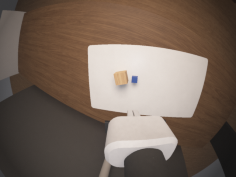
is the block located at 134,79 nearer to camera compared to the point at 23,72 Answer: Yep.
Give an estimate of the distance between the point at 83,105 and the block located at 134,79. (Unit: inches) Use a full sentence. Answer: distance from the point at 83,105 to the block located at 134,79 is roughly 11.8 inches
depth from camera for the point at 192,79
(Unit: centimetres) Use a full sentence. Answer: The point at 192,79 is at a depth of 31.6 centimetres.
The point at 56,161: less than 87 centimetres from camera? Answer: Yep.
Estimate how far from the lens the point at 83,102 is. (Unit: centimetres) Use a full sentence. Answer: From the lens, the point at 83,102 is about 46.8 centimetres away.
